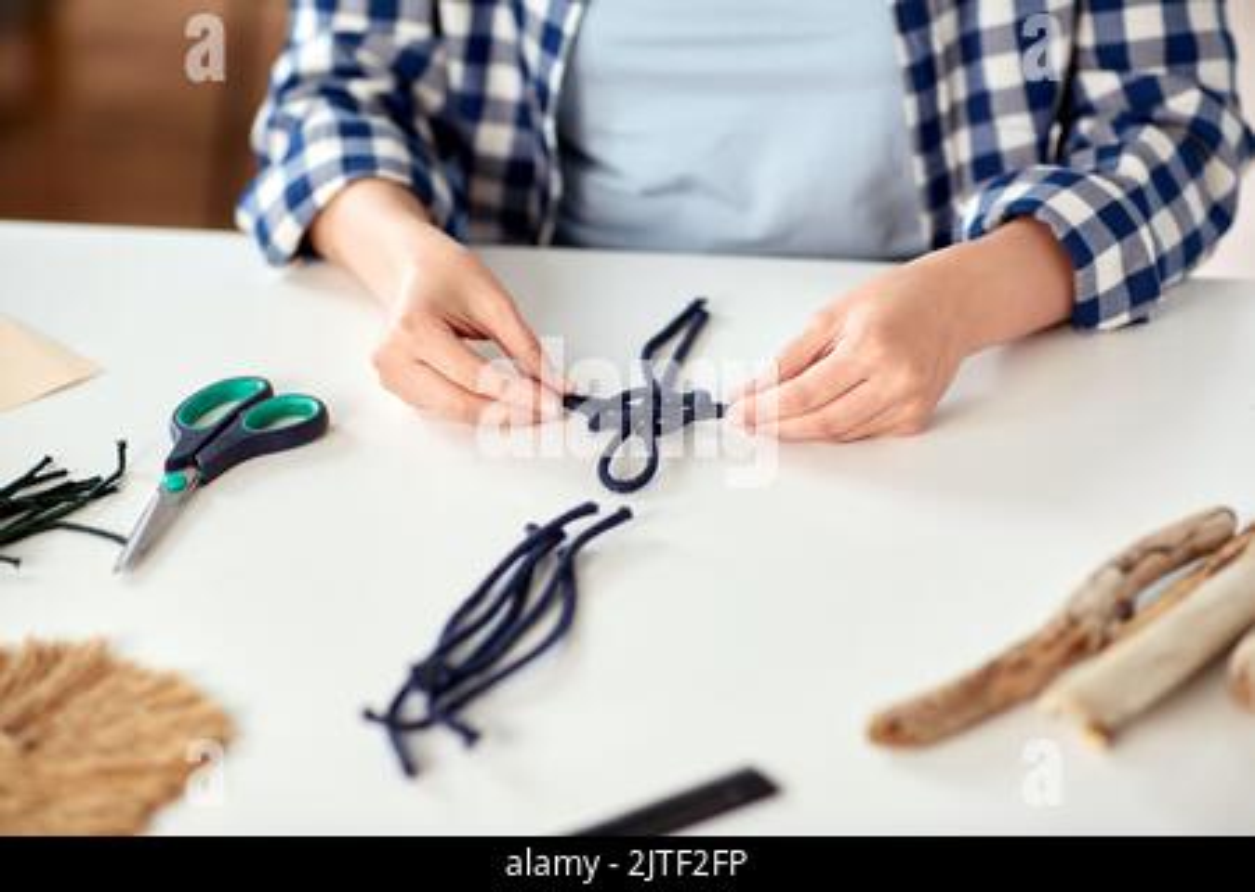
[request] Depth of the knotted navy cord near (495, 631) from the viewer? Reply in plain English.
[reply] The camera is 105.2 centimeters from the knotted navy cord near (495, 631).
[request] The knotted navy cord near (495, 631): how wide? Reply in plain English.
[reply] 4.2 centimeters
